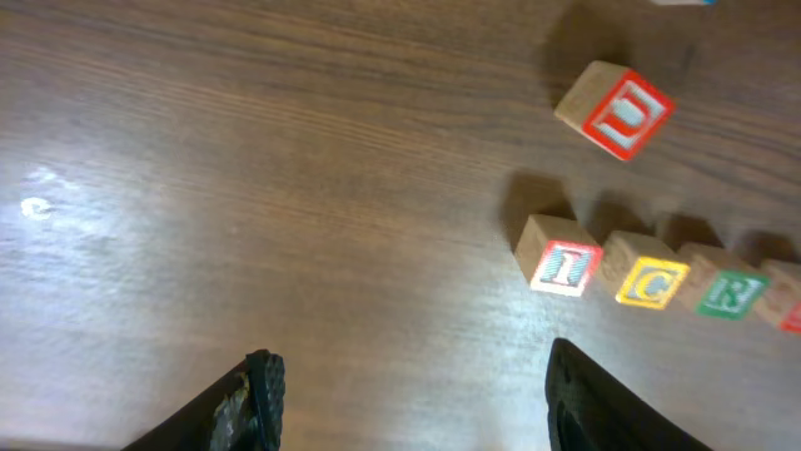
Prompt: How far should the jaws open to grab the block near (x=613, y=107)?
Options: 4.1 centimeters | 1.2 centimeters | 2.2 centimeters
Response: 4.1 centimeters

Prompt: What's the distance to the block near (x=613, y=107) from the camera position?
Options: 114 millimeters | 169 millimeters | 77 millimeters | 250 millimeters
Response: 169 millimeters

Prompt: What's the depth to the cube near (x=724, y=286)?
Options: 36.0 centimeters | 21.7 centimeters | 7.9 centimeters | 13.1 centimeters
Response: 21.7 centimeters

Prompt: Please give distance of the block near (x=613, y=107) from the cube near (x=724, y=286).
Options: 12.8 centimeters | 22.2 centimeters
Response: 12.8 centimeters

